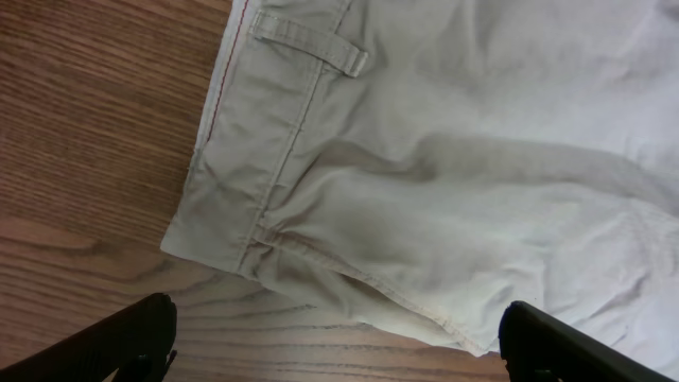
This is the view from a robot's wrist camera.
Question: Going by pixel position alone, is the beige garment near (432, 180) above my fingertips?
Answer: yes

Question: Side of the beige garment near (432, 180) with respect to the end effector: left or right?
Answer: right

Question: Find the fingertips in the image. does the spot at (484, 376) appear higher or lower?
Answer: lower

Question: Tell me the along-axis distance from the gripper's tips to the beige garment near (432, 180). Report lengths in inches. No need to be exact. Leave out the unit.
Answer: 4

